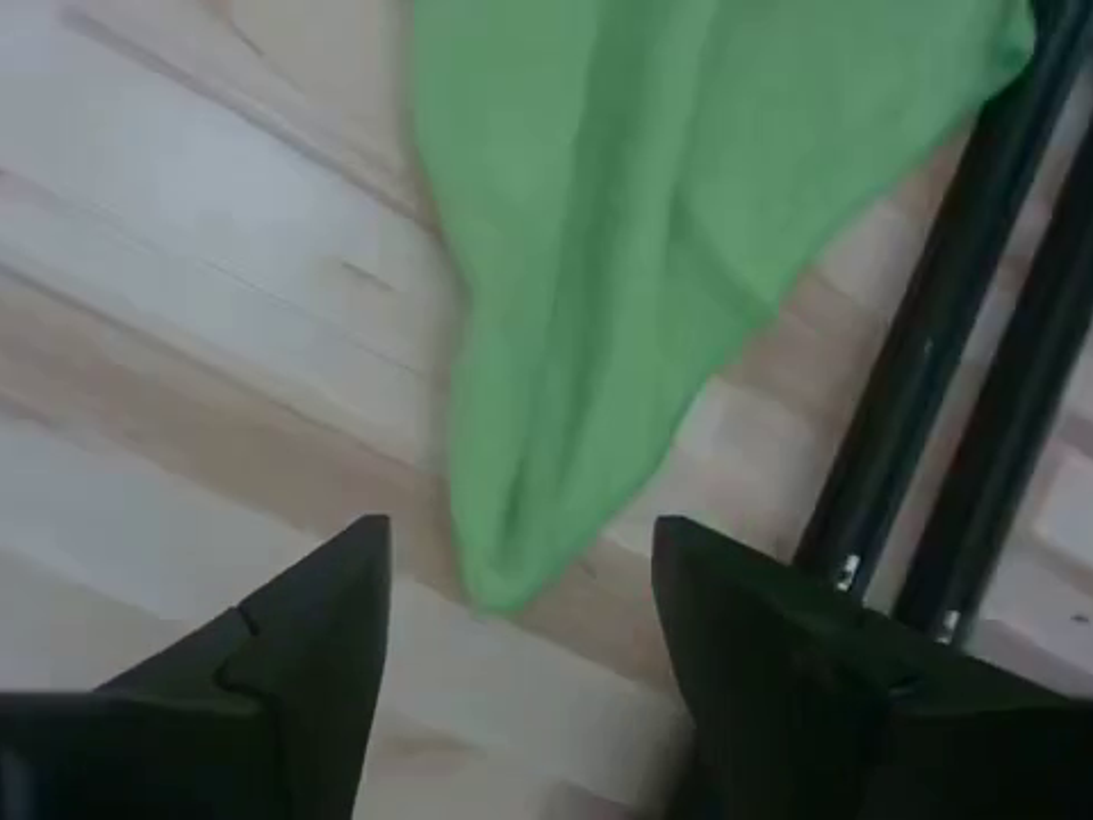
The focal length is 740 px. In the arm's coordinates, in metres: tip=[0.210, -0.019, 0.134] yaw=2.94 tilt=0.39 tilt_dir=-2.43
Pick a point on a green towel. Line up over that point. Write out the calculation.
Green towel: pixel (636, 251)
Spot straight below the gripper: (374, 444)
Error right in the picture ≈ 0.093 m
Error up in the picture ≈ 0.070 m
Picture right, in the arm's axes = (cos(yaw), sin(yaw)) = (cos(2.94), sin(2.94)) = (-0.980, 0.200)
Picture up, in the arm's axes = (-sin(yaw), cos(yaw)) = (-0.200, -0.980)
Move = error right × picture right + error up × picture up = 0.093 × (-0.980, 0.200) + 0.070 × (-0.200, -0.980) = (-0.105, -0.050) m
Target = tip + move = (0.210, -0.019) + (-0.105, -0.050) = (0.105, -0.069) m
Distance to move = √((-0.105)² + (-0.050)²) = 0.116 m
Lined up before moving (within 0.02 m)? 0.116 ≥ 0.02, so no
